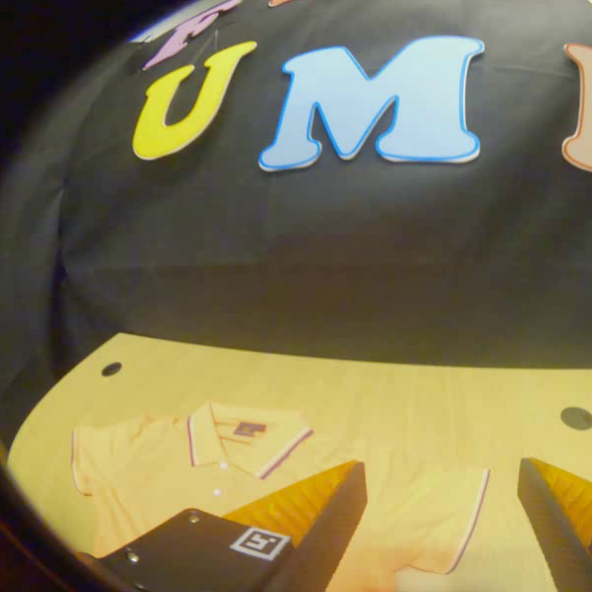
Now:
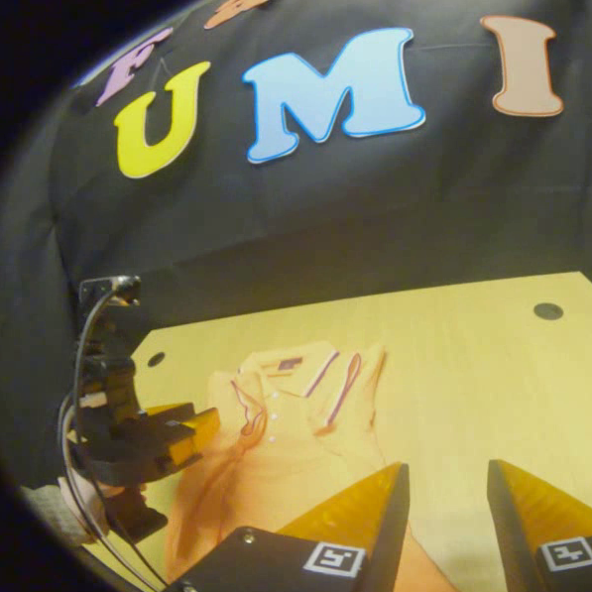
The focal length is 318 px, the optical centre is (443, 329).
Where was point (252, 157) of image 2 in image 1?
[264, 162]
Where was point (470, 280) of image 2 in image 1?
[487, 361]
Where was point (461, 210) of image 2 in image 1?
[497, 277]
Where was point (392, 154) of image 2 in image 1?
[428, 189]
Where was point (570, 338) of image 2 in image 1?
out of view
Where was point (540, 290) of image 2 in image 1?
[571, 390]
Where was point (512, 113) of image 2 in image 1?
[579, 165]
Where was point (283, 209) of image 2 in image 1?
[283, 234]
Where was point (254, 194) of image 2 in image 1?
[255, 208]
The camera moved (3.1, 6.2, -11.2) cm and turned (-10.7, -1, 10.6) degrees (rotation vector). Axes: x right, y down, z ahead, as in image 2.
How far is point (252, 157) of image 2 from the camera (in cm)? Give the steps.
Match in image 1: (264, 162)
Lens distortion: too large to triangulate
Estimated depth ≈ 45.2 cm
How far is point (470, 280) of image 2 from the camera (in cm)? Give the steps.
Match in image 1: (487, 361)
Lens distortion: too large to triangulate
Estimated depth ≈ 66.2 cm
